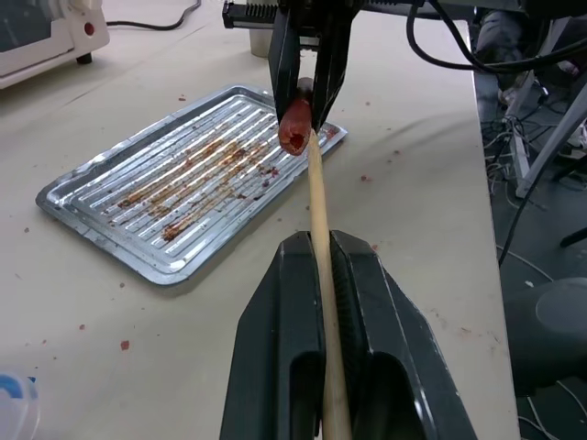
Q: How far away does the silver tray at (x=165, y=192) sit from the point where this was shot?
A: 27.1 centimeters from the camera.
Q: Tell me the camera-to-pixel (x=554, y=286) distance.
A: Somewhere near 36.8 centimeters.
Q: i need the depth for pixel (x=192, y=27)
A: 58.0 centimeters or so.
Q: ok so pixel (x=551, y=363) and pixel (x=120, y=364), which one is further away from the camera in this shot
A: That's pixel (x=551, y=363).
